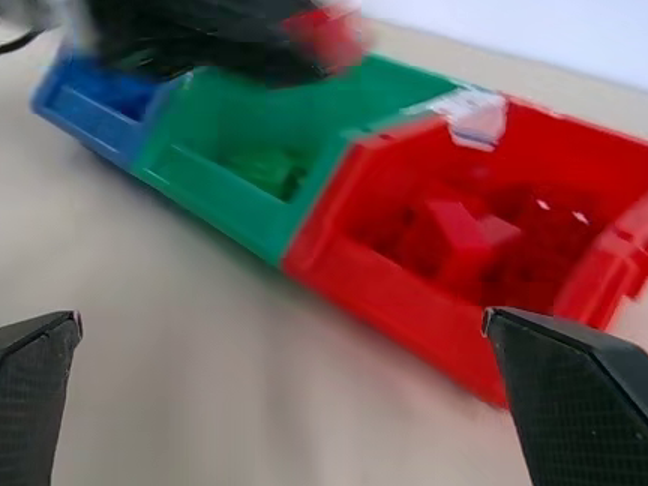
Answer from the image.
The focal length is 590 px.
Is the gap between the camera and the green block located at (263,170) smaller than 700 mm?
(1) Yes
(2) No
(1)
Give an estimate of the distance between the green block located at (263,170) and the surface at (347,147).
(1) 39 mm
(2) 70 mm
(2)
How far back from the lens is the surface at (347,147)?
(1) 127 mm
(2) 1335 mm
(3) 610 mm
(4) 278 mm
(4)
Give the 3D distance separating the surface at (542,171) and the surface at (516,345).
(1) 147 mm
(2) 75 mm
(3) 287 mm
(3)
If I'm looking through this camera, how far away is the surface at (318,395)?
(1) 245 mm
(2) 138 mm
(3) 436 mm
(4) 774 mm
(1)
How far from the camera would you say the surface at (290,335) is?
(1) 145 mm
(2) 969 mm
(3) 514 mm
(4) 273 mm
(4)
